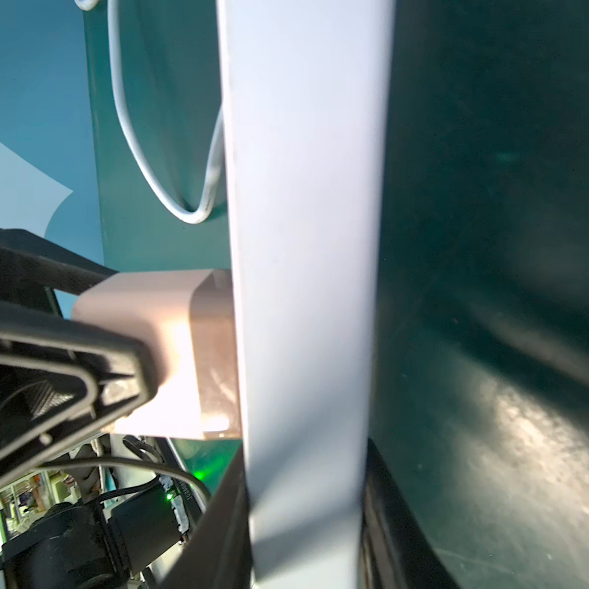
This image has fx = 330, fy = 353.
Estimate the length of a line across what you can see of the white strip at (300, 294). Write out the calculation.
True span: about 2.5 cm
Edges: (234, 294), (374, 294)
Apparent span = 374 - 234 = 140 px
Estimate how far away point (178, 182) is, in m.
0.223
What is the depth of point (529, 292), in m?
0.089
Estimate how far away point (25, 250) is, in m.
0.115
